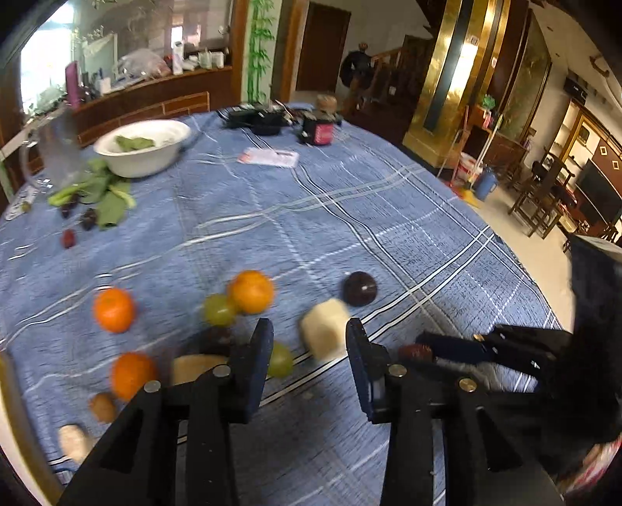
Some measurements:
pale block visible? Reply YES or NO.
YES.

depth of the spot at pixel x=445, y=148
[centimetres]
170.4 cm.

